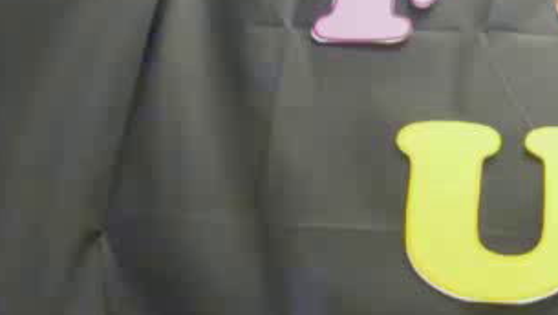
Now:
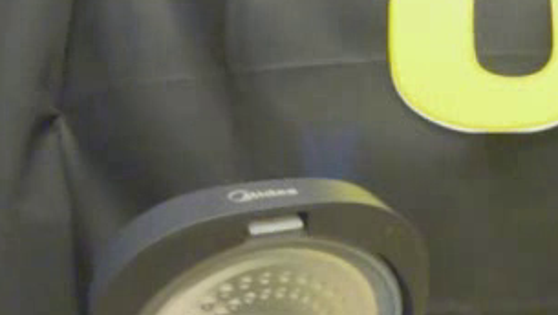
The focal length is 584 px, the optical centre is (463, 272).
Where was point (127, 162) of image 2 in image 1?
[163, 288]
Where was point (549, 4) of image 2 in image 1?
[543, 192]
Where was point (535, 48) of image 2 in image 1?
[528, 230]
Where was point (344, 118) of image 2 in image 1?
[363, 279]
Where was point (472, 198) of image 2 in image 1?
out of view
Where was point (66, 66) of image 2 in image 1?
[116, 187]
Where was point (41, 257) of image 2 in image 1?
out of view
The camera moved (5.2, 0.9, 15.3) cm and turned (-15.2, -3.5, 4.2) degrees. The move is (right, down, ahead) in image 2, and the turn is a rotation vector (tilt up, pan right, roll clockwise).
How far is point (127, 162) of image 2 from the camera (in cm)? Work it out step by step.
In image 1: (163, 288)
Lens distortion: too large to triangulate
Estimated depth ≈ 80.2 cm
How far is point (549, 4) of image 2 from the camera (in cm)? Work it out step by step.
In image 1: (543, 192)
Lens distortion: too large to triangulate
Estimated depth ≈ 72.1 cm
